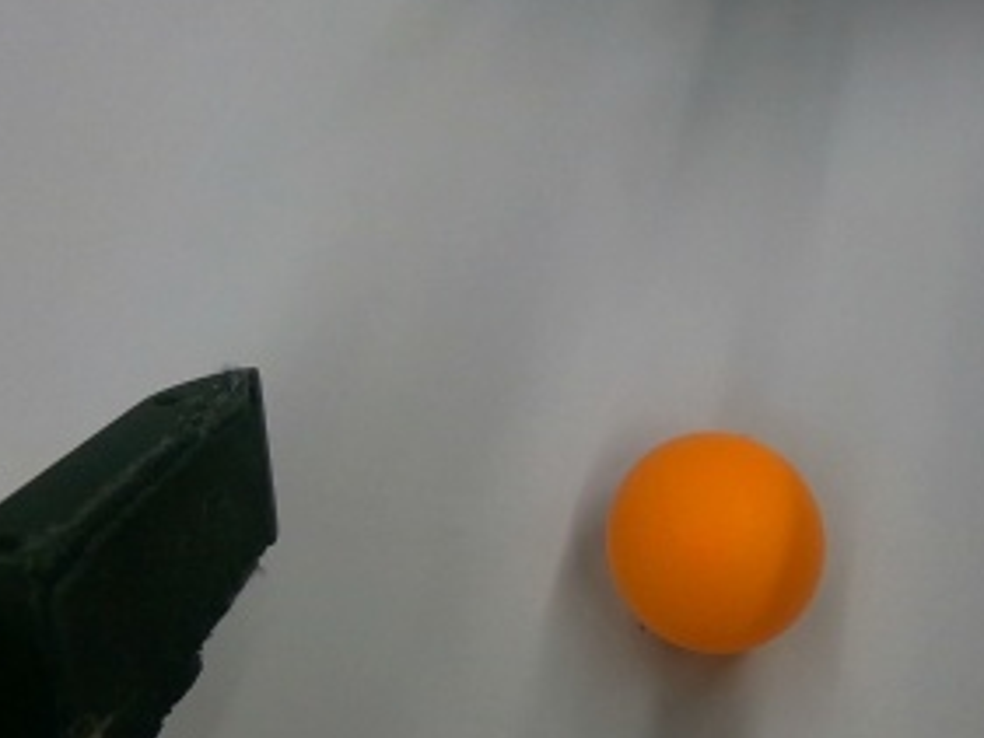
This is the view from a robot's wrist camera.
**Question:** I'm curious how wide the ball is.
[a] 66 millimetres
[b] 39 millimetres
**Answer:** b

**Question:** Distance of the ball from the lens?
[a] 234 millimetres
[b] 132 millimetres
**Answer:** b

